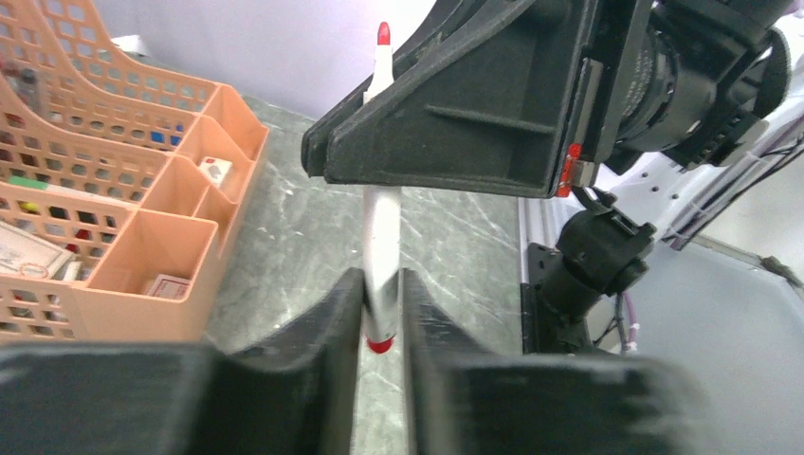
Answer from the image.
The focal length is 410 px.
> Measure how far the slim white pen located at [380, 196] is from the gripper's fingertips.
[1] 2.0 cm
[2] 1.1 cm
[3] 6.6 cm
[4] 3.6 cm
4
